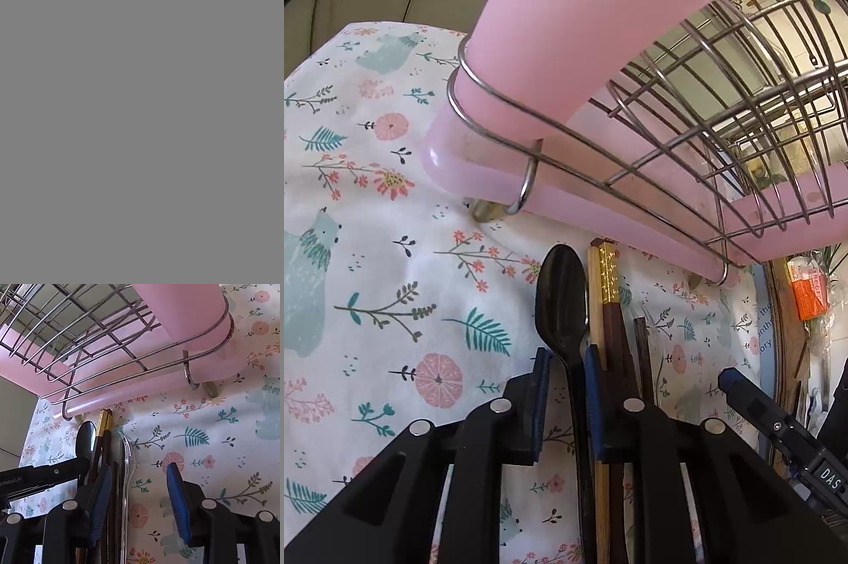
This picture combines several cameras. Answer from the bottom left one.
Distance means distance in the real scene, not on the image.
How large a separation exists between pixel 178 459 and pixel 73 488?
13.9 cm

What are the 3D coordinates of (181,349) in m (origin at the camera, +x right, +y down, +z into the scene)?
(0.037, -0.066, 0.160)

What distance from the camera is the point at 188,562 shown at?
11.4cm

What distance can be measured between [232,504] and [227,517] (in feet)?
0.197

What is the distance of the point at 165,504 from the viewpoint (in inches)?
5.85

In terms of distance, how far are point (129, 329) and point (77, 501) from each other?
20.8 cm

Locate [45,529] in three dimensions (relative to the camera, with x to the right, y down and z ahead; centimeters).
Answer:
(-3.8, 4.2, 6.2)

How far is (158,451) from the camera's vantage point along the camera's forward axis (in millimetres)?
178

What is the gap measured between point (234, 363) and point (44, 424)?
0.330 meters

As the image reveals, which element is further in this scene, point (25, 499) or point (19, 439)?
point (19, 439)

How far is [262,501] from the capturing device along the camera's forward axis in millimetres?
106

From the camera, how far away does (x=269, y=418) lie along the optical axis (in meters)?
0.129

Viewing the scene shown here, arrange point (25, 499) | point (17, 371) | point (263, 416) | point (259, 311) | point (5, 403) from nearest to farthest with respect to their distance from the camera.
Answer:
point (263, 416), point (259, 311), point (17, 371), point (25, 499), point (5, 403)

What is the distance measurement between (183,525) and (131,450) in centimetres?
12.3

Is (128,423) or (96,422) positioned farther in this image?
(96,422)

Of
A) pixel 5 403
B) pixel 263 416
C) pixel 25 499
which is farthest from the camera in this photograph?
pixel 5 403

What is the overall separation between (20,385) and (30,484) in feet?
0.472

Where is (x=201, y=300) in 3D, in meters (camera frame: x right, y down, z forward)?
(0.040, -0.080, 0.102)

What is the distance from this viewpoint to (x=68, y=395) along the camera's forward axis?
0.252 meters

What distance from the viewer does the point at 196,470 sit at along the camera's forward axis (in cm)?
14.9

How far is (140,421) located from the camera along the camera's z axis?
204mm

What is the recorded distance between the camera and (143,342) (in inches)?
7.97
